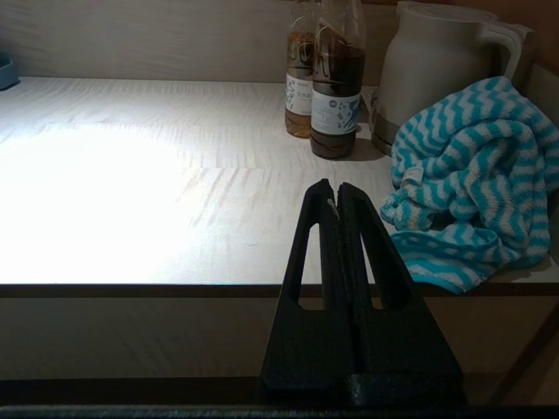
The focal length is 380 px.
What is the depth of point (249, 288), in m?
0.35
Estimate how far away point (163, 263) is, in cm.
36.3
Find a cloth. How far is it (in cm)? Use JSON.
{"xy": [479, 153], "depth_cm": 36.3}
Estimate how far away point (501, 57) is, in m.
0.45
